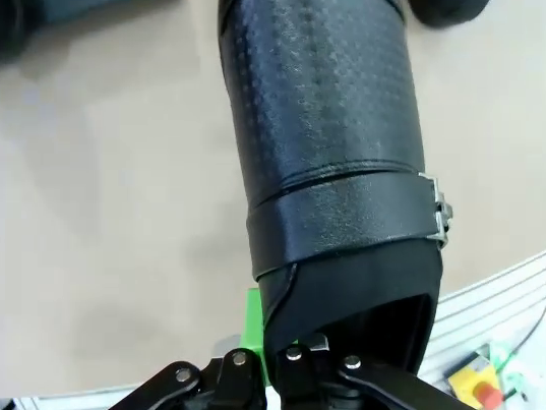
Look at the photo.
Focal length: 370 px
Let me know the depth of the spot at pixel (226,345). Measure in millimetres. 349
What distance separates the spot at pixel (542,83) from the camera? Measure in millimetres. 366
In this picture, how far from the camera is the spot at pixel (327,142)? Measure in millimetres. 101
Guess how far the spot at pixel (74,292) is from the lens. Measure in millimetres. 325
Looking at this photo, what's the depth of the spot at pixel (65,251)? Measure in millimetres. 320
